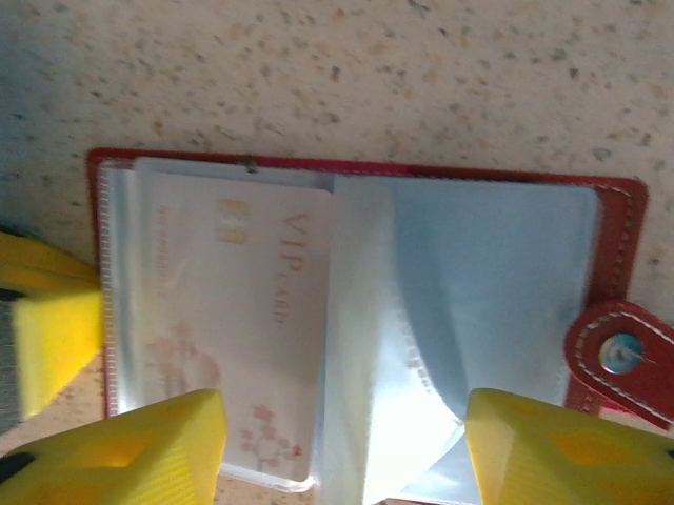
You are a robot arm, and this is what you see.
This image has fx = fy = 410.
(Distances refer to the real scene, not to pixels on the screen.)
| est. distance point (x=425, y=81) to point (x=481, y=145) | 2.2 centimetres |
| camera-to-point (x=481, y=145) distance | 10.8 centimetres |
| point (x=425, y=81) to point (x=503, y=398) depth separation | 2.5 centimetres |
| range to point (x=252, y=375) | 11.7 centimetres |
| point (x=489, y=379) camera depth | 11.2 centimetres |
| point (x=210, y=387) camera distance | 12.1 centimetres |
